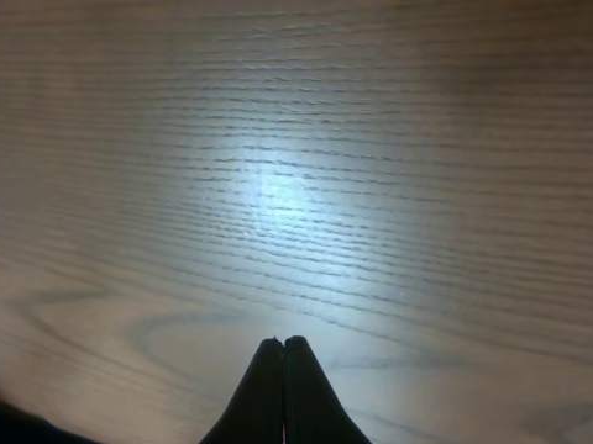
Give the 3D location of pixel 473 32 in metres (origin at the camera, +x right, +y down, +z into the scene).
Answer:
(0.054, -0.058, 0.124)

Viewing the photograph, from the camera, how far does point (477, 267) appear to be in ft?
0.535

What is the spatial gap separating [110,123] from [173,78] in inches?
1.68

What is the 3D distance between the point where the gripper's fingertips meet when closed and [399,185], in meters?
0.089

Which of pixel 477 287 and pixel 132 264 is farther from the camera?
pixel 132 264

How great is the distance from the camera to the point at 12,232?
0.786 feet

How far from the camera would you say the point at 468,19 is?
123mm

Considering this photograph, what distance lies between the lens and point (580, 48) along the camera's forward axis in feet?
0.391

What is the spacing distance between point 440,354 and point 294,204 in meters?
0.100

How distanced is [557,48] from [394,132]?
52 millimetres

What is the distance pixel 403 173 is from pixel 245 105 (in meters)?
0.066

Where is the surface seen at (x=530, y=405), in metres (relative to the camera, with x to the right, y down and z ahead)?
(0.109, 0.086, 0.191)

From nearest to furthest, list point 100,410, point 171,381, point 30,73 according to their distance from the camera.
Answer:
point 30,73 → point 171,381 → point 100,410

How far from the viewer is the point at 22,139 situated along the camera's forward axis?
19.9cm

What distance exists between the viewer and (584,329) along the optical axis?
164 mm

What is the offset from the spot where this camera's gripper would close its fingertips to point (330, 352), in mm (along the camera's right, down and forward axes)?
(22, 34, 117)

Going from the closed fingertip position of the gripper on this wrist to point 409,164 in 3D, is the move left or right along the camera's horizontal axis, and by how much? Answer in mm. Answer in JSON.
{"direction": "right", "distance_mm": 46}

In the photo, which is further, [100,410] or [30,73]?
[100,410]

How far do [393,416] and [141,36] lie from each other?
22.4 centimetres

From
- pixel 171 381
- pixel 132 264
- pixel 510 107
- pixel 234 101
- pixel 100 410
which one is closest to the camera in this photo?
pixel 510 107

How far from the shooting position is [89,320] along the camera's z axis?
0.263 m

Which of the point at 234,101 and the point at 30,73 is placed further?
the point at 30,73

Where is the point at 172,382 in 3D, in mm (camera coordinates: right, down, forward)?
(-86, 111, 272)

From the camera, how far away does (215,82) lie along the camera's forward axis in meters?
0.155

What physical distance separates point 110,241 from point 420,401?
18.7cm

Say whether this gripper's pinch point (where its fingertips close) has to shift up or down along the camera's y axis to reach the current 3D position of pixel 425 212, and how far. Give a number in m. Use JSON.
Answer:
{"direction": "up", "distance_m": 0.038}

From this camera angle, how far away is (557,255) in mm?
152
